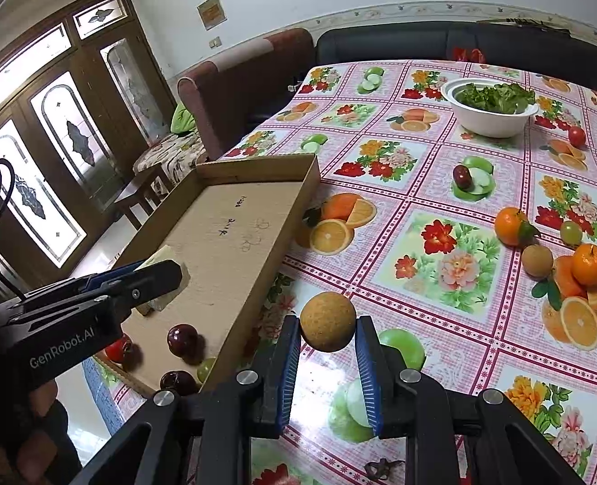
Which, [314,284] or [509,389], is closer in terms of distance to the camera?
[509,389]

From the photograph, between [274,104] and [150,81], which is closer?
[274,104]

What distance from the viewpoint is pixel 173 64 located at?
8.384ft

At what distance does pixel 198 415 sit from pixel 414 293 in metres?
0.183

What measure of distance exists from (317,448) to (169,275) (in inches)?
5.63

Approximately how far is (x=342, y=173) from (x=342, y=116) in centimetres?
18.1

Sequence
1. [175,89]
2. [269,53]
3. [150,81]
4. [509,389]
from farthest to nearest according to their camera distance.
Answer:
[175,89] → [150,81] → [269,53] → [509,389]

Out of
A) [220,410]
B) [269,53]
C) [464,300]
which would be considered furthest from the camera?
[269,53]

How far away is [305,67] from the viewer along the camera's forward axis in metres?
1.606

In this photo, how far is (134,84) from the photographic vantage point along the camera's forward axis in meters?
2.438

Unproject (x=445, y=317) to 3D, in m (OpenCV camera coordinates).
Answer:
(0.106, 0.054, 0.179)

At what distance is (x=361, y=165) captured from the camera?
0.344 meters

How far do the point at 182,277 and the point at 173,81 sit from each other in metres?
3.507

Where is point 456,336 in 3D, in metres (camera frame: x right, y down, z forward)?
(0.109, 0.066, 0.165)

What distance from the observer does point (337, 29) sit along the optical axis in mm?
1391

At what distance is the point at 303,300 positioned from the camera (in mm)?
231

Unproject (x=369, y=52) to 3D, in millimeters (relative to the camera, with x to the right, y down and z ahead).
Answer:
(369, -1076, 1270)

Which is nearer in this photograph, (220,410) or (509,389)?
(220,410)

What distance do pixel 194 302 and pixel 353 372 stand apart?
164mm

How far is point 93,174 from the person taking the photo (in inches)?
93.33

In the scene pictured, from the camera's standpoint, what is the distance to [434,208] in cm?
25.6

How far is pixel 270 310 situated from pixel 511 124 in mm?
362

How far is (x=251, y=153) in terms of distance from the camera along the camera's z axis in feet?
1.518
